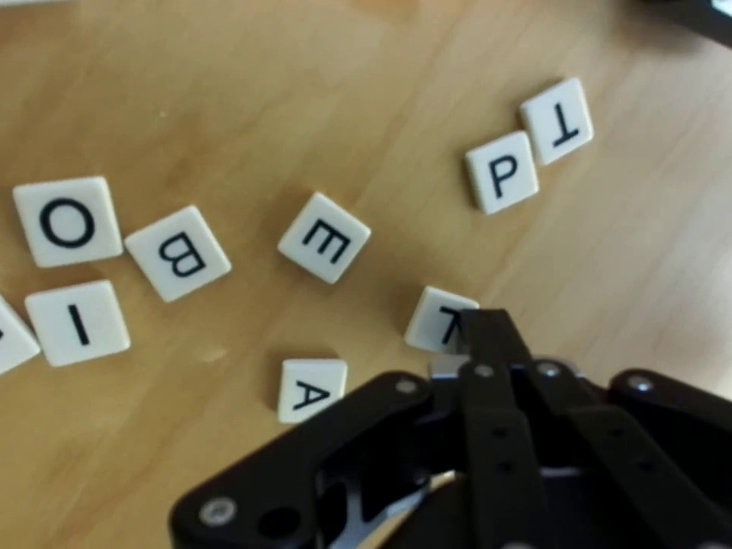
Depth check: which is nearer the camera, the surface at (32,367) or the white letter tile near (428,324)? surface at (32,367)
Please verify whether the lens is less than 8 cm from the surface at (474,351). No
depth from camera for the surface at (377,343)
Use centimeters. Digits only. 16.8
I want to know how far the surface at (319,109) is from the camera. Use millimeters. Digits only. 141
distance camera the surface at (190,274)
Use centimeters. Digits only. 14.0
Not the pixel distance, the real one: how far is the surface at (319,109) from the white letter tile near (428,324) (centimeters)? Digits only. 7.0
